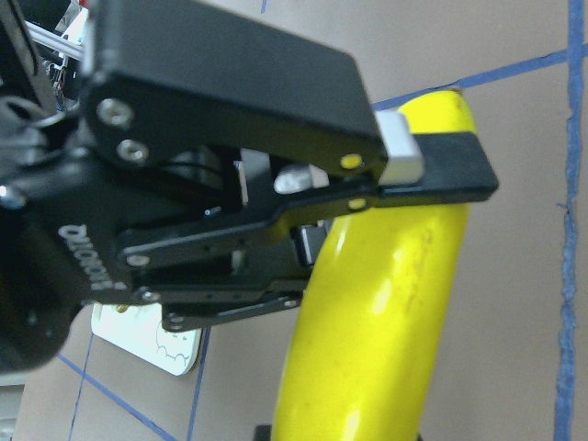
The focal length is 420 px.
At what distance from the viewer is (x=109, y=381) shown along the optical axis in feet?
2.351

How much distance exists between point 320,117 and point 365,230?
0.050m

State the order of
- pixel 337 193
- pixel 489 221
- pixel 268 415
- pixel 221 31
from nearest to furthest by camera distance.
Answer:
pixel 221 31 < pixel 337 193 < pixel 489 221 < pixel 268 415

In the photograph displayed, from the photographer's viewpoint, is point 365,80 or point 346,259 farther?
point 365,80

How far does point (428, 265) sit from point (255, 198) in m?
0.055

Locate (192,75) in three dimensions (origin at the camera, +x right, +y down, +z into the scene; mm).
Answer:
(-19, -27, 79)

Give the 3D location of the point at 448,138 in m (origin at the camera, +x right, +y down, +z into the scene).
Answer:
(0.049, -0.026, 0.136)

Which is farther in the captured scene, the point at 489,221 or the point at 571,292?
the point at 489,221

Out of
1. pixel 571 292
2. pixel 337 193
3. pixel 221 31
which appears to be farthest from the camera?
pixel 571 292

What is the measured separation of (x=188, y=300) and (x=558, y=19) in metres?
0.328

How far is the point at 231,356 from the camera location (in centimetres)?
49.8

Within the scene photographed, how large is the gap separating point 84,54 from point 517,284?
11.64 inches

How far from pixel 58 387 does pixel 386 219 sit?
3.253 feet

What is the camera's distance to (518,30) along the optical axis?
1.080 feet

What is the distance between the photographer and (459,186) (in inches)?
4.91

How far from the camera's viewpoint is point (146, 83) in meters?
0.074

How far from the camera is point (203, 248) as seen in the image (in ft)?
0.396

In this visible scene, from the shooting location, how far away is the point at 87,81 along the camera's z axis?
73mm

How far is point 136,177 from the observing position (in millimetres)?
107

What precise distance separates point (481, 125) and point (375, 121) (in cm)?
26.9

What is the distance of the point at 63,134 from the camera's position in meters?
0.115

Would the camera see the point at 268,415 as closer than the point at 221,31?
No

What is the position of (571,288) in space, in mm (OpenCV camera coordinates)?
(174, 43, 267)
